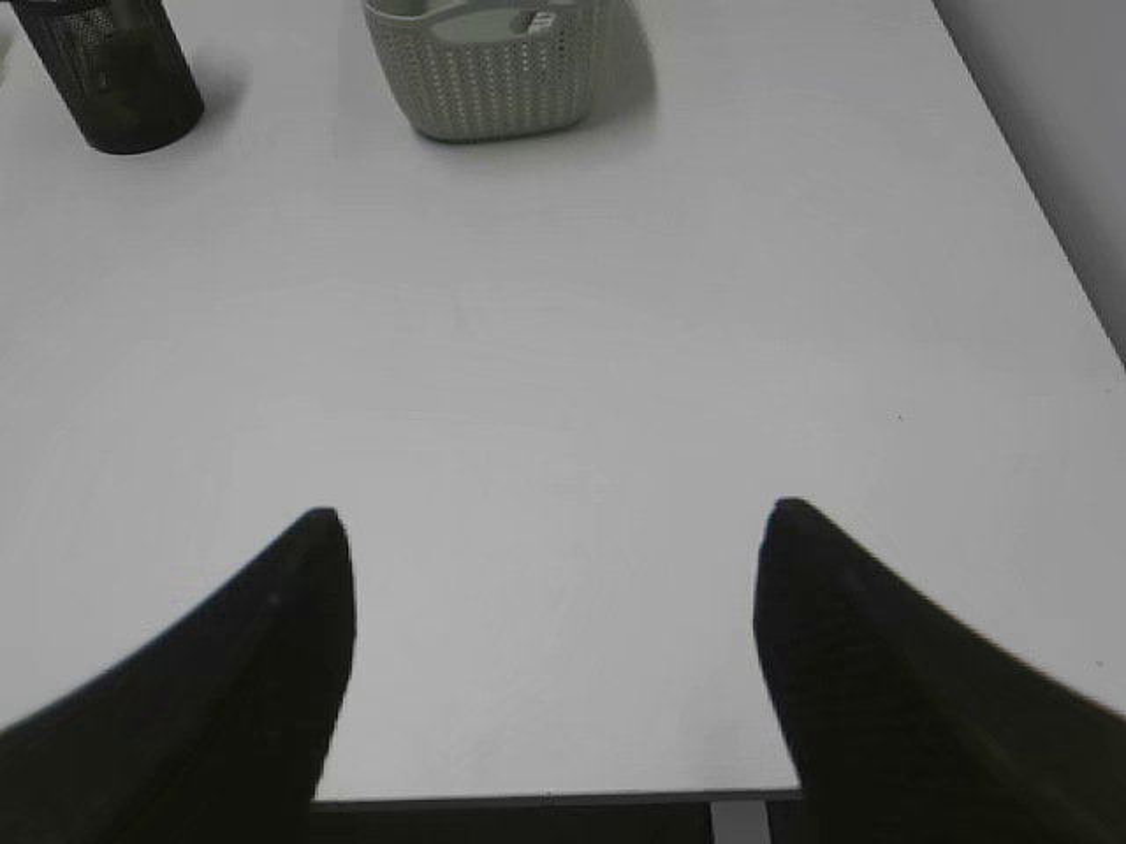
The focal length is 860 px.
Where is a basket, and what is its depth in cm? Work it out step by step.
Pixel: (495, 81)
Endpoints: (382, 72), (597, 72)
Apparent span = 597 - 382 = 215 px
Actual span ≈ 12.6 cm
Depth = focal length * actual span / apparent span = 860 * 12.6 / 215 = 50.4 cm
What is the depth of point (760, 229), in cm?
47.9
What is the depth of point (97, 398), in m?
0.43
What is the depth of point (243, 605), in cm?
9.0
